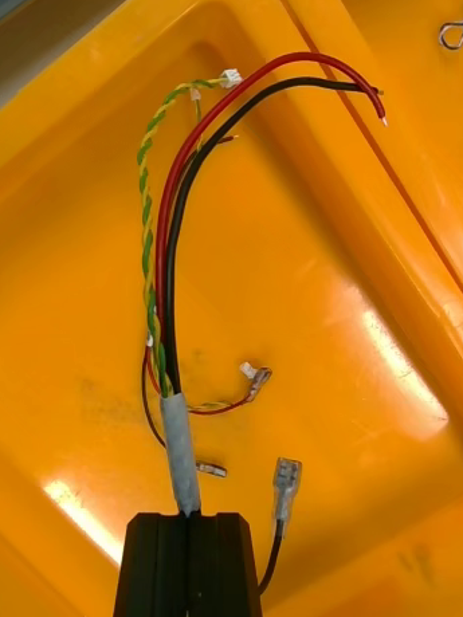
The distance separating pixel (x=247, y=71) and the connector at (x=285, y=475) is roughly 219 mm.
The distance from the camera to pixel (x=227, y=478) is 316 mm.
A straight line from pixel (x=328, y=252) to pixel (x=55, y=344) would be 151 mm long.
A straight line from pixel (x=27, y=228) to pixel (x=227, y=478) would be 180 mm long.
